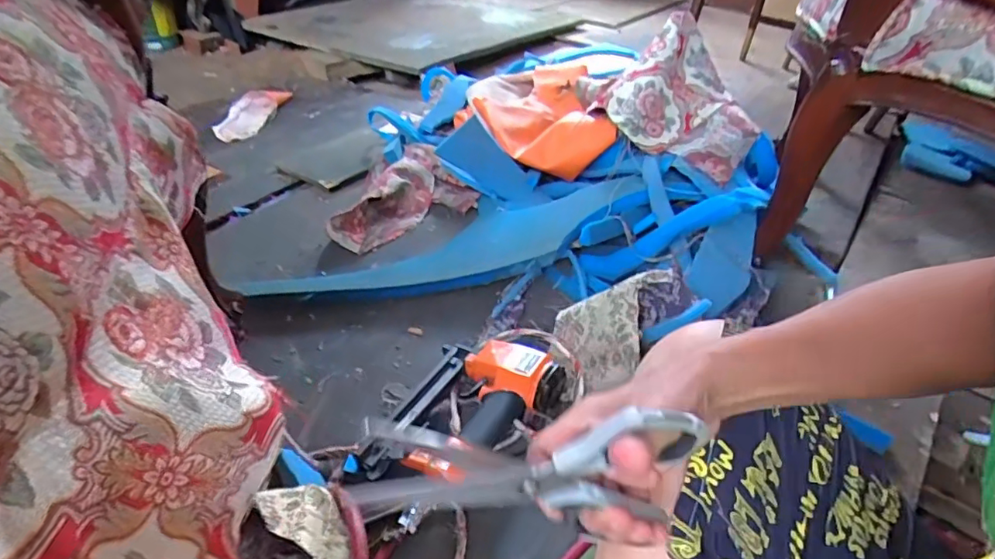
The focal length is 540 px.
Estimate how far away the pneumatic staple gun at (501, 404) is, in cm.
60.6
